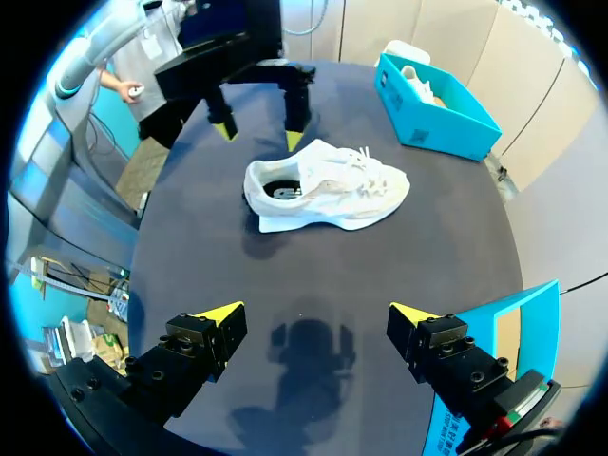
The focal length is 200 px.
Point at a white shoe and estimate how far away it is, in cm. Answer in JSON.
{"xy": [340, 187], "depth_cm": 26.3}
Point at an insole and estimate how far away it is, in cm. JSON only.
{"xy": [281, 189], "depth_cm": 32.7}
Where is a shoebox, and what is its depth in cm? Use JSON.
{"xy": [461, 128], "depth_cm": 35.1}
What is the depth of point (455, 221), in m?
0.364
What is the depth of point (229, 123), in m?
0.203
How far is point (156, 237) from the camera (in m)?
0.335
